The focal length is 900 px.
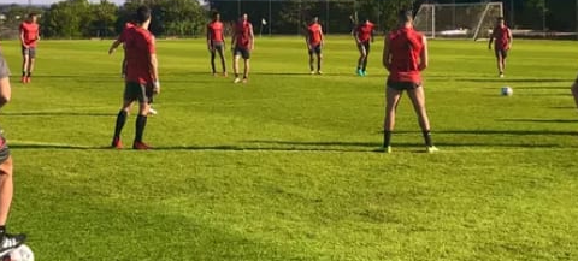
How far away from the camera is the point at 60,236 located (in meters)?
7.04

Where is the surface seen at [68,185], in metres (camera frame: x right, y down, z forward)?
(-2.29, 0.58, 9.20)

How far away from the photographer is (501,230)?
24.8ft

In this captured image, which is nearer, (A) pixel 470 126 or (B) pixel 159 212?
(B) pixel 159 212

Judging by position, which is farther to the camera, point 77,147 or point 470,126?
point 470,126

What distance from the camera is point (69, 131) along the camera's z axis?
13.7m

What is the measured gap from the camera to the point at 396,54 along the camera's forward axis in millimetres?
11376

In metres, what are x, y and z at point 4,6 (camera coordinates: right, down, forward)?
(-22.06, -9.61, 68.12)

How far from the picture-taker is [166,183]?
30.6ft

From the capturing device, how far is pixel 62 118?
15.5m

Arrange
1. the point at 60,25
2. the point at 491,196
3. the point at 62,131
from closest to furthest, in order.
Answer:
the point at 491,196 → the point at 62,131 → the point at 60,25

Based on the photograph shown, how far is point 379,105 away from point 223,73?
9733 millimetres

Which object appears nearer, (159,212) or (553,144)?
(159,212)

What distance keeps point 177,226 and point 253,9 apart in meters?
71.1

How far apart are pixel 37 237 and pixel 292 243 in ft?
6.54

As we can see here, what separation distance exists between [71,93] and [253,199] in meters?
13.2

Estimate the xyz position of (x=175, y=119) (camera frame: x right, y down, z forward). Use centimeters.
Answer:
(-193, -18, 1516)

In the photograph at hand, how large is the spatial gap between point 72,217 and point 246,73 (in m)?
16.9

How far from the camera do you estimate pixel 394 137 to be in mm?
13040

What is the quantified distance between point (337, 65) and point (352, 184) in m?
23.3

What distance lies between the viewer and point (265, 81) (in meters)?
24.4

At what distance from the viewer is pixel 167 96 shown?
19.5 meters

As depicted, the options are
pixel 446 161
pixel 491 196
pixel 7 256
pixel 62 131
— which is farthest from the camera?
pixel 62 131
